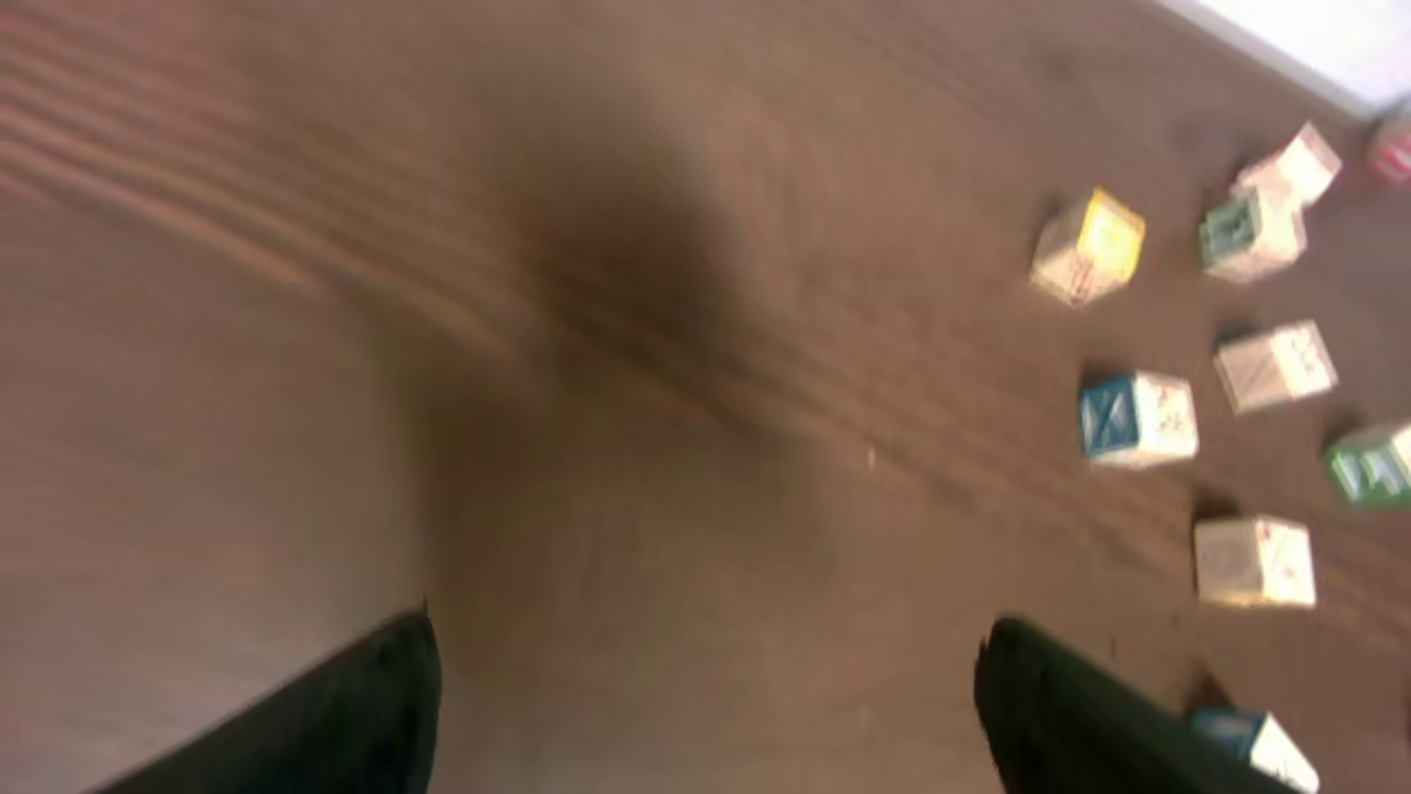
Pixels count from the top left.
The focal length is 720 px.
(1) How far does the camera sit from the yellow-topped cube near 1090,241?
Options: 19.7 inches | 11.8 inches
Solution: 11.8 inches
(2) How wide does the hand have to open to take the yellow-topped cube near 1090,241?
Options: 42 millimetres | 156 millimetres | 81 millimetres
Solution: 42 millimetres
